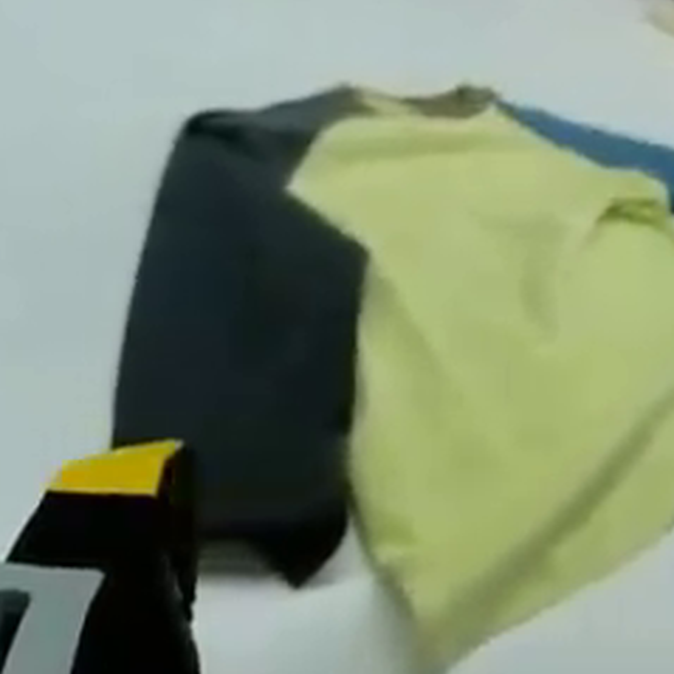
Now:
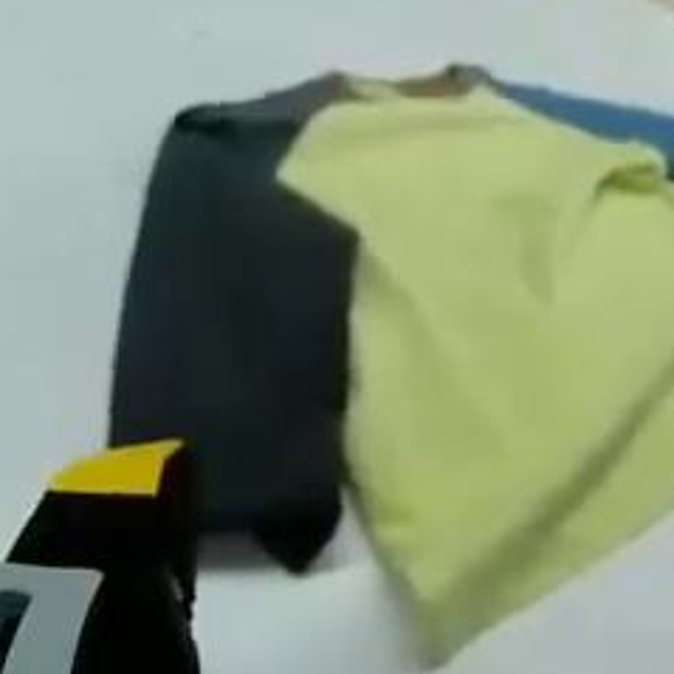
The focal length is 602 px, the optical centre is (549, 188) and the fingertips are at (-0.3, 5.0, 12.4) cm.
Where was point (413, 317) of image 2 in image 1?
[419, 335]
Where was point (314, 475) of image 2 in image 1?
[317, 492]
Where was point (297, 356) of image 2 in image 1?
[302, 367]
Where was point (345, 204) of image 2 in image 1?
[354, 219]
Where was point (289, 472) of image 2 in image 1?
[291, 484]
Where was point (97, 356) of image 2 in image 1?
[101, 358]
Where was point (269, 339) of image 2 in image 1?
[276, 351]
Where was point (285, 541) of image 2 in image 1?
[287, 554]
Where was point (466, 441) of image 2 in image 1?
[467, 462]
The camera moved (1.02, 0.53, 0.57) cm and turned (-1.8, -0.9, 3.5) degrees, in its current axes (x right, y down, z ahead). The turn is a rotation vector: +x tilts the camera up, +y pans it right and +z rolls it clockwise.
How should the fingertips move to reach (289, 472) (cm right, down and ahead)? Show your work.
In image 1: (291, 484)
Lens distortion: too large to triangulate
Depth by eye ≈ 18.0 cm
Right of the camera ≈ -9.2 cm
Down from the camera ≈ 10.0 cm
From the fingertips = (right, down, depth) - fingertips = (-9.2, 10.0, 18.0) - (-0.3, 5.0, 12.4) = (-8.9, 5.0, 5.6) cm
Between the fingers? no
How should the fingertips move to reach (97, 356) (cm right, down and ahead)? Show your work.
In image 1: (101, 358)
Lens distortion: too large to triangulate
Depth by eye ≈ 20.0 cm
Right of the camera ≈ -19.8 cm
Down from the camera ≈ 7.4 cm
From the fingertips = (right, down, depth) - fingertips = (-19.8, 7.4, 20.0) - (-0.3, 5.0, 12.4) = (-19.5, 2.4, 7.6) cm
Between the fingers? no
